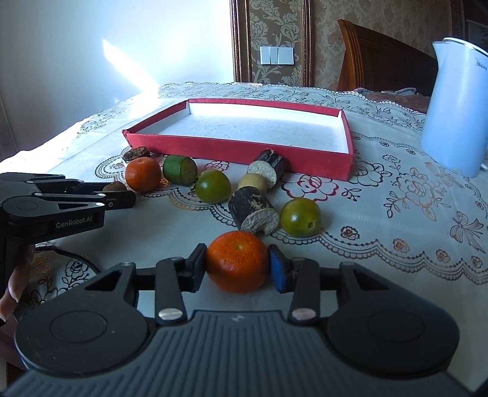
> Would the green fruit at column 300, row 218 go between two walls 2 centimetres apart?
No
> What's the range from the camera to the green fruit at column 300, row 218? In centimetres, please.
About 16.8 centimetres
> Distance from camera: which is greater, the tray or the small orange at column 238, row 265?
The tray
